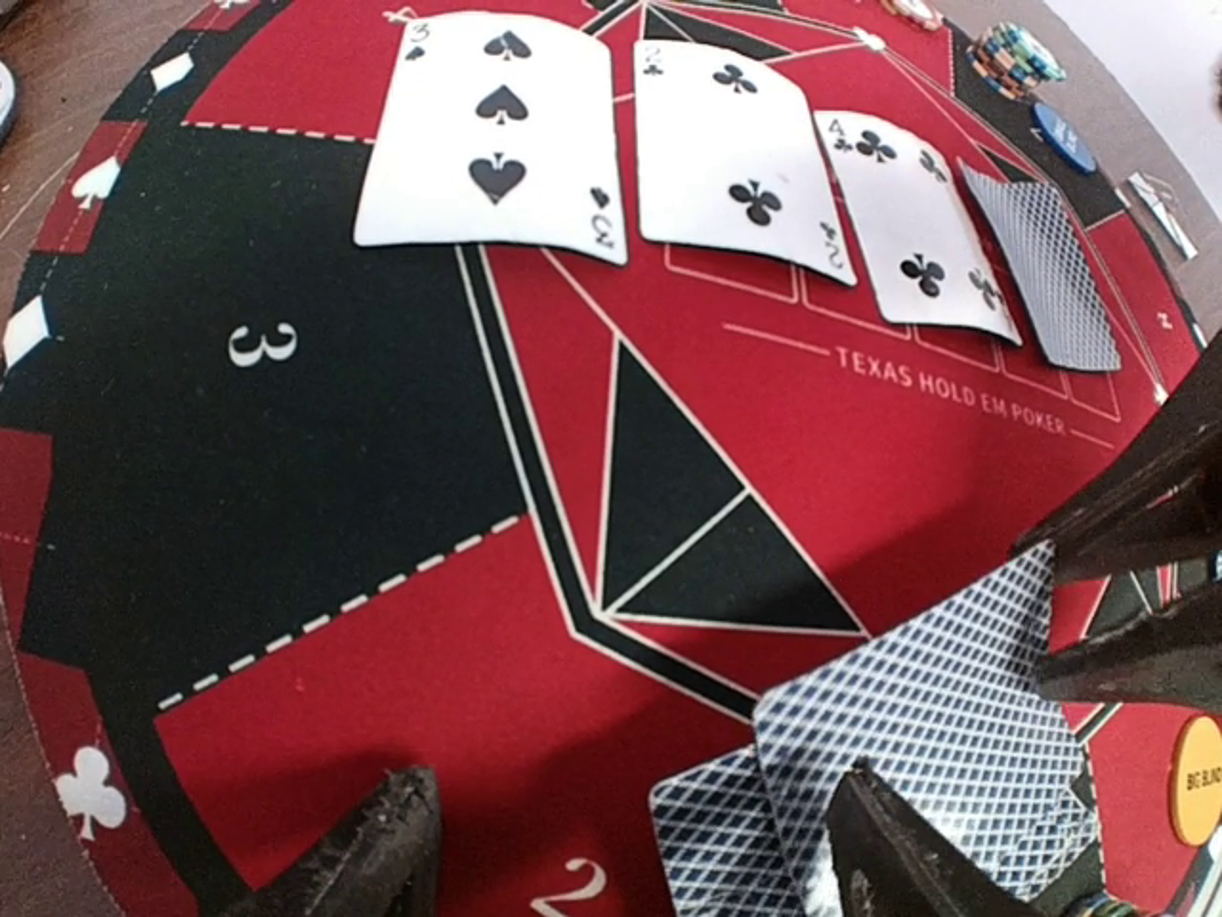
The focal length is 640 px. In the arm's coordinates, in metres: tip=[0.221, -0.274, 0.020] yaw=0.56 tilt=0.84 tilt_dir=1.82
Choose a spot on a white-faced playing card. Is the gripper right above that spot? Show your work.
White-faced playing card: at (732, 170)
Spot straight below the gripper: (634, 807)
Error right in the picture ~ 0.028 m
Error up in the picture ~ 0.146 m
Picture right, in the arm's axes = (cos(yaw), sin(yaw)) = (cos(0.56), sin(0.56)) = (0.847, 0.531)
Picture up, in the arm's axes = (-sin(yaw), cos(yaw)) = (-0.531, 0.847)
Move = error right * picture right + error up * picture up = 0.028 * (0.847, 0.531) + 0.146 * (-0.531, 0.847) = (-0.054, 0.139) m
Target = tip + move = (0.221, -0.274) + (-0.054, 0.139) = (0.167, -0.135) m
Length of the move = sqrt((-0.054)**2 + 0.139**2) = 0.149 m
Lined up (within 0.02 m)? 0.149 >= 0.02, so no
